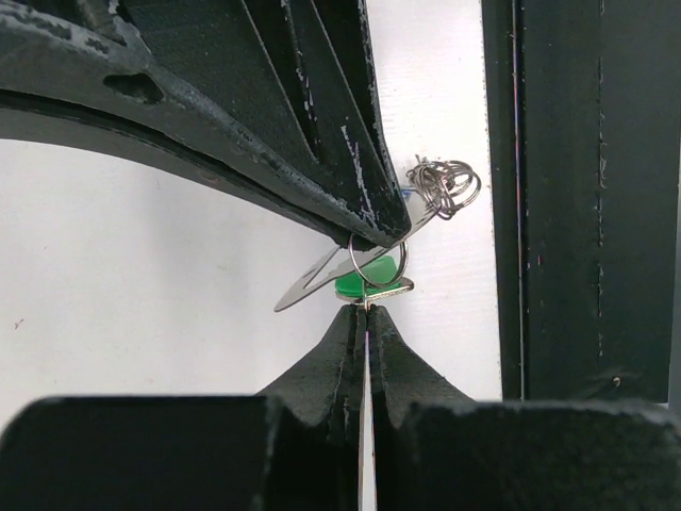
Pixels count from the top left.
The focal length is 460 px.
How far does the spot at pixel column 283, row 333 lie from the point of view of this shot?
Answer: roughly 40.1 centimetres
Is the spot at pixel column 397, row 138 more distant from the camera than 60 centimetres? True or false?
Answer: false
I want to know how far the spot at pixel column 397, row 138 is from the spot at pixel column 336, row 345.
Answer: roughly 28.6 centimetres
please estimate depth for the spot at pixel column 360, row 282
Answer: roughly 14.7 centimetres
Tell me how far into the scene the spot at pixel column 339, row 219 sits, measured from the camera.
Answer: roughly 12.4 centimetres
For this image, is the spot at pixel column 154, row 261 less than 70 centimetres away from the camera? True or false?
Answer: true
